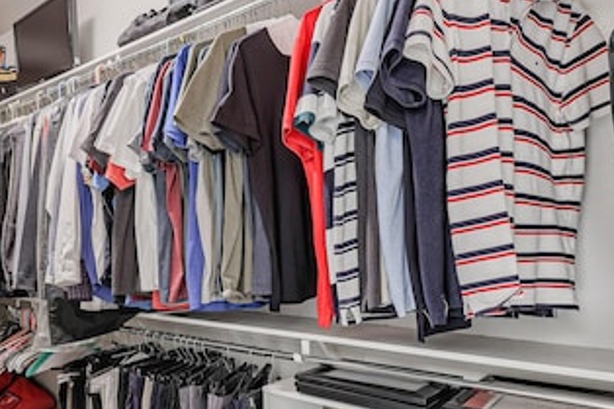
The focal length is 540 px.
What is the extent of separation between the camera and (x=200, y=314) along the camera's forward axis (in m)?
1.92

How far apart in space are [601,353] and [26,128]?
80.4 inches

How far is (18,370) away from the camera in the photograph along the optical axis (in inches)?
85.2

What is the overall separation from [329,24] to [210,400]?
1125 mm

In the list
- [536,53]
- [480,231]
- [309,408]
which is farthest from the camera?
[309,408]

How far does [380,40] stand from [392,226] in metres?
0.38

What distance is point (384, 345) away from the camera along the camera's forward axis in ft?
4.65

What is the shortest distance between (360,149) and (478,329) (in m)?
0.67

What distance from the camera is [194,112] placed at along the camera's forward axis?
1390 millimetres

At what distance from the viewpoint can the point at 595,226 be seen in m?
1.45

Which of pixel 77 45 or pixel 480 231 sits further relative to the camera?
pixel 77 45

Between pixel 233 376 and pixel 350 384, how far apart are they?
0.53 meters

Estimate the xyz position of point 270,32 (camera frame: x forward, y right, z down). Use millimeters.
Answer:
(1526, -111, -460)

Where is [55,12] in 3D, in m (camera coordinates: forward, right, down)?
(2.54, -1.22, -0.93)

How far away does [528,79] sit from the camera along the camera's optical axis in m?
1.32

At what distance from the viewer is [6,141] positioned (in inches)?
84.0

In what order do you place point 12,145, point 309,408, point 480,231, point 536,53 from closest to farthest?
point 480,231, point 536,53, point 309,408, point 12,145

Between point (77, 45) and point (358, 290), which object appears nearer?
point (358, 290)

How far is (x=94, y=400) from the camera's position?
183 centimetres

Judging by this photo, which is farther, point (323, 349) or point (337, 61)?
point (323, 349)

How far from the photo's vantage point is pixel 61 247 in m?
1.71

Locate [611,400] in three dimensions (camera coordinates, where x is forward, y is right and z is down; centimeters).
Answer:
(132, 65, 44)

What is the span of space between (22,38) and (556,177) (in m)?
2.59
